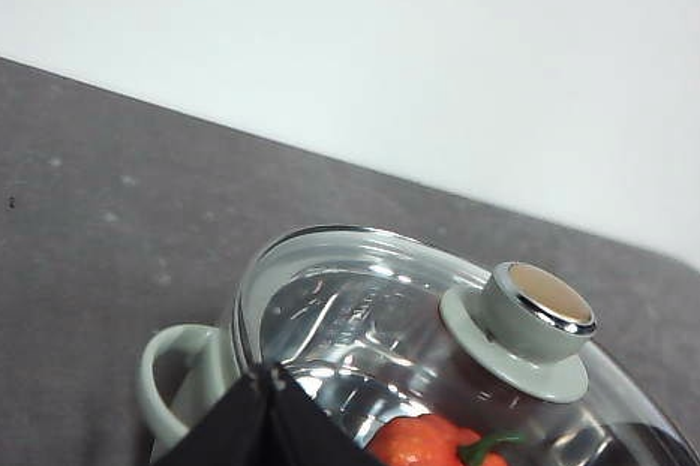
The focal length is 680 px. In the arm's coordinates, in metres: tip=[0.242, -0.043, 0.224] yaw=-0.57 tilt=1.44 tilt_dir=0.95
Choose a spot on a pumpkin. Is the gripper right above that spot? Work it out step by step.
Pumpkin: at (445, 463)
Where the gripper would land: below the picture
Gap right in the picture ~ 0.133 m
Gap up in the picture ~ 0.126 m
Picture right, in the arm's axes = (cos(yaw), sin(yaw)) = (cos(-0.57), sin(-0.57)) = (0.842, -0.540)
Picture up, in the arm's axes = (-sin(yaw), cos(yaw)) = (0.540, 0.842)
Move = gap right * picture right + gap up * picture up = 0.133 * (0.842, -0.540) + 0.126 * (0.540, 0.842) = (0.180, 0.034) m
Target = tip + move = (0.242, -0.043) + (0.180, 0.034) = (0.422, -0.009) m
Length of the move = sqrt(0.180**2 + 0.034**2) = 0.183 m
Lined up (within 0.02 m)? 0.183 >= 0.02, so no
